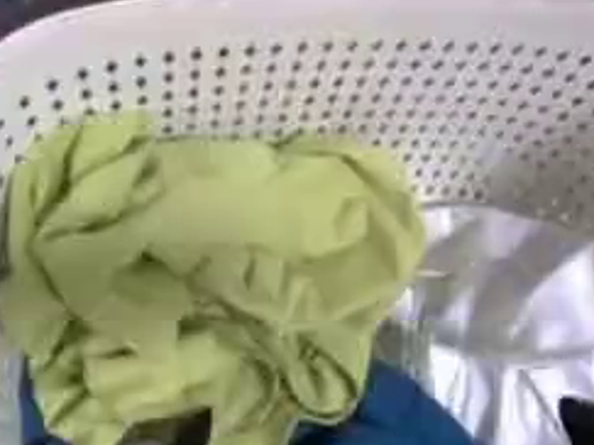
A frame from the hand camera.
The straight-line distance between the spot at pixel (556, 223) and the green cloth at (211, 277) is 22.6 centimetres.
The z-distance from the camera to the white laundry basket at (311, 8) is 35.5 centimetres.
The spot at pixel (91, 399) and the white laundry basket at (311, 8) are 21.2 centimetres apart.
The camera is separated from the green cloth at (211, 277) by 38.7 centimetres.
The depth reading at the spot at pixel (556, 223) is 48.8 centimetres.
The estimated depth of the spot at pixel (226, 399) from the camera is 40.2 centimetres.
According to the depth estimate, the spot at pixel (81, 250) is 36.7 centimetres from the camera.
